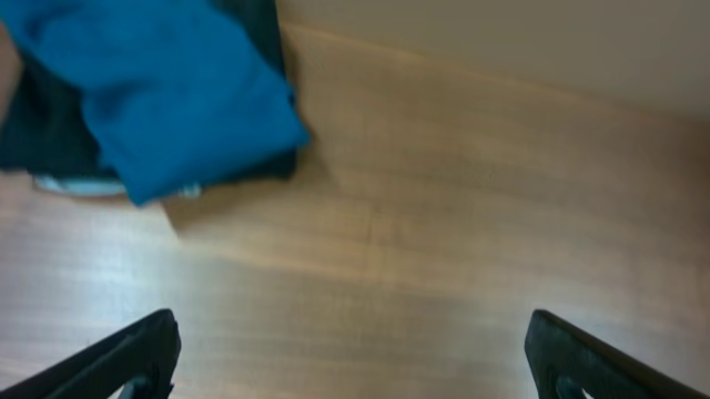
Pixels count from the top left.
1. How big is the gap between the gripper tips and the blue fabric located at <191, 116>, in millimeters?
roughly 305 millimeters
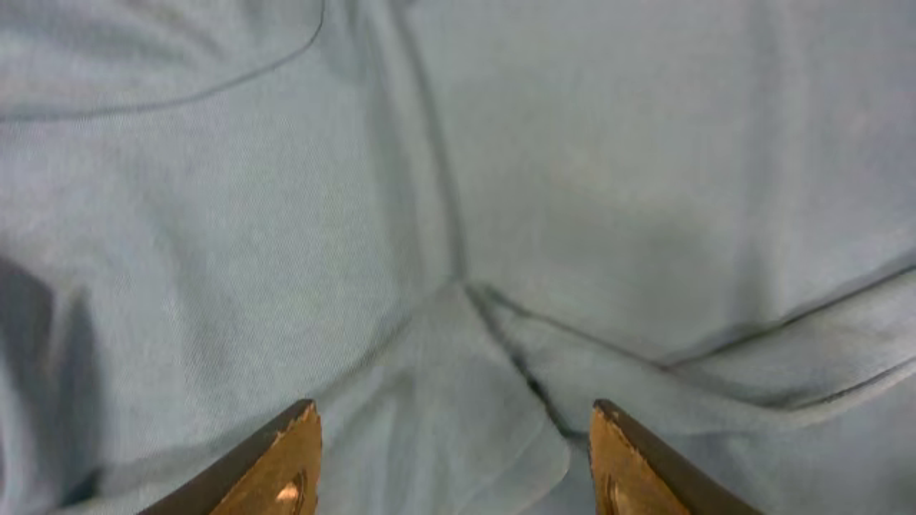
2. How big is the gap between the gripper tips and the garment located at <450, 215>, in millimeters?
roughly 133 millimeters
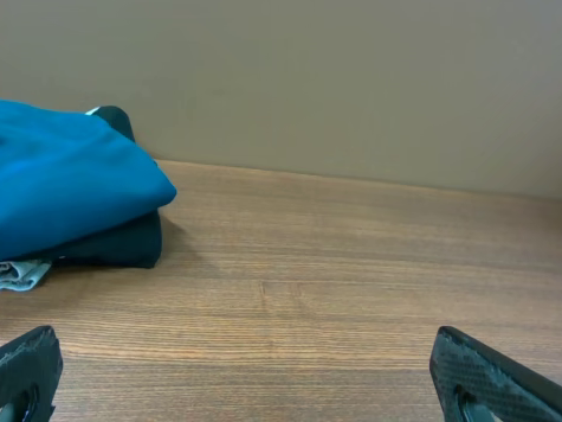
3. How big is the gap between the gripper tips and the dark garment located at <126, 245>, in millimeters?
roughly 282 millimeters
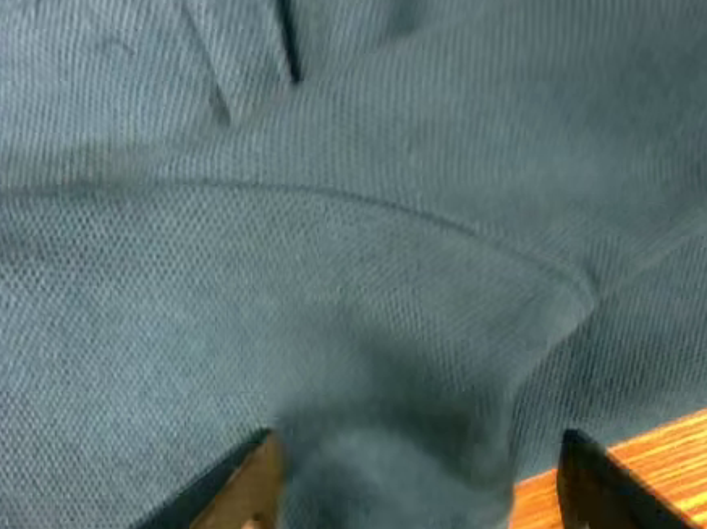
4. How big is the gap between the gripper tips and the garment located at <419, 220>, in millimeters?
roughly 45 millimeters
